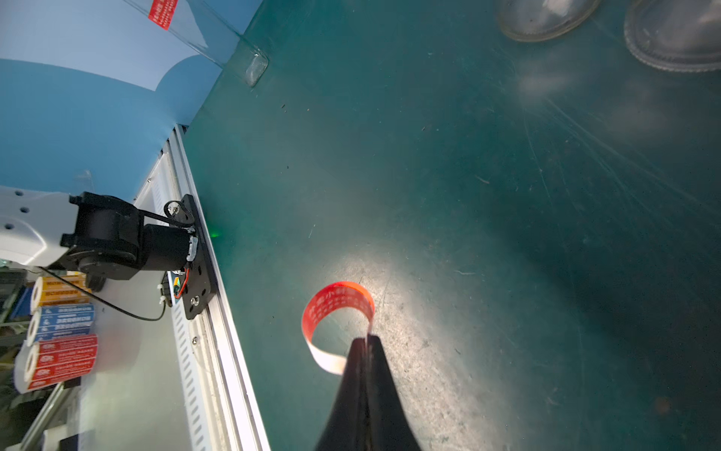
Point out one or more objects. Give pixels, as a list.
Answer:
- curled red label [335,298]

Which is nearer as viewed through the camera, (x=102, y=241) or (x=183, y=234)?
(x=102, y=241)

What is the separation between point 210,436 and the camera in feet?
1.013

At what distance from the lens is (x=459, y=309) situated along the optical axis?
0.192 meters

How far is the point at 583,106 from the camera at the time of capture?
6.95 inches

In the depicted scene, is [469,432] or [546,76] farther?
[546,76]

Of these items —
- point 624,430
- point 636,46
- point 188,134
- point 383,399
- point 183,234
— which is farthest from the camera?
point 188,134

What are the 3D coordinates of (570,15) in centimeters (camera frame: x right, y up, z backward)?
(15.9, 13.7, -19.0)

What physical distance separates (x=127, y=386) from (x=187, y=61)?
0.586 metres

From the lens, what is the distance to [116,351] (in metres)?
0.504

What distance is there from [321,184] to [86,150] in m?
0.596

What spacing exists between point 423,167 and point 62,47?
631 millimetres

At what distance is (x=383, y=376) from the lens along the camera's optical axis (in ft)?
0.241

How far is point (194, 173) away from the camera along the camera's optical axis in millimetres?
487

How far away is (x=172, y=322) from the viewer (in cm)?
41.3

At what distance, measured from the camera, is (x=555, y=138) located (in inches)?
7.14

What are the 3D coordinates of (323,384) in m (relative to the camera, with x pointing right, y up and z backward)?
(-0.036, -0.154, -0.242)

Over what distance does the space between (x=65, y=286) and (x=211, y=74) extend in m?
0.601
